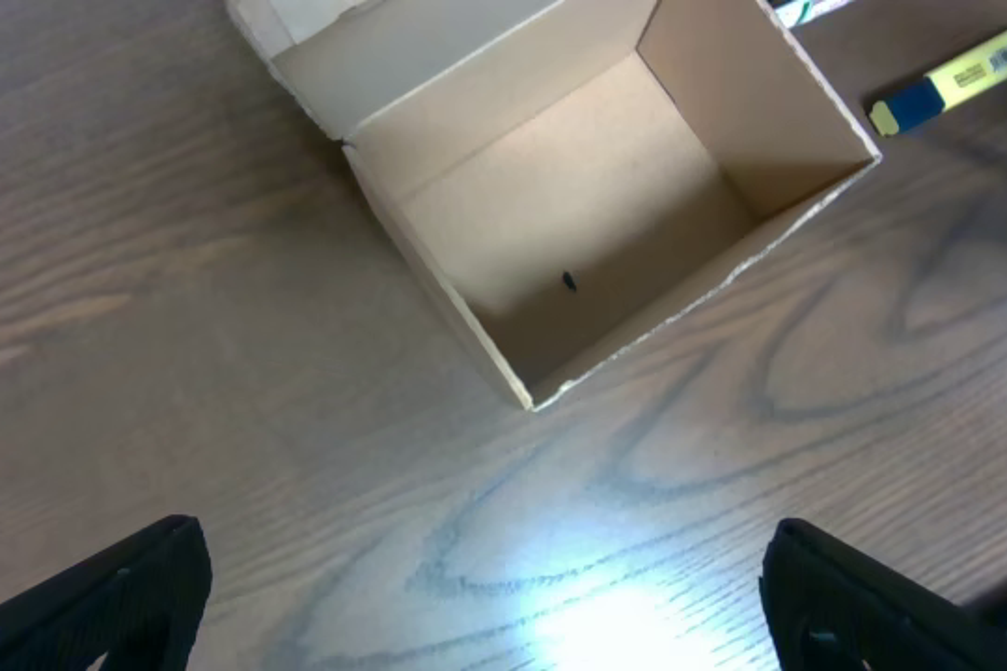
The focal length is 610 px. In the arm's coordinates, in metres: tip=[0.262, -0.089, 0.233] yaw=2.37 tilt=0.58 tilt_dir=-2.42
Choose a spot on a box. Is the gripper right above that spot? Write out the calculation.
Box: pixel (597, 142)
Spot straight below the gripper: (454, 452)
Gap right in the picture ≈ 0.083 m
Gap up in the picture ≈ 0.181 m
Picture right, in the arm's axes = (cos(yaw), sin(yaw)) = (cos(2.37), sin(2.37)) = (-0.717, 0.697)
Picture up, in the arm's axes = (-sin(yaw), cos(yaw)) = (-0.697, -0.717)
Move = gap right × picture right + gap up × picture up = 0.083 × (-0.717, 0.697) + 0.181 × (-0.697, -0.717) = (-0.186, -0.072) m
Goal = tip + move = (0.262, -0.089) + (-0.186, -0.072) = (0.076, -0.161) m
Distance to move = √((-0.186)² + (-0.072)²) = 0.199 m
Lined up (within 0.02 m)? 0.199 ≥ 0.02, so no
